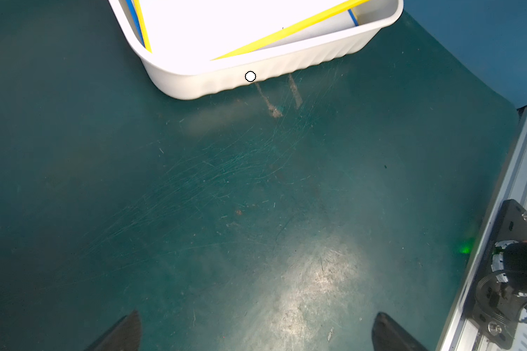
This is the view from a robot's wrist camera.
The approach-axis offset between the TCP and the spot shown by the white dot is 0.24 metres.
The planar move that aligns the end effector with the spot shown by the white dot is 0.00 metres left and 0.07 metres up.
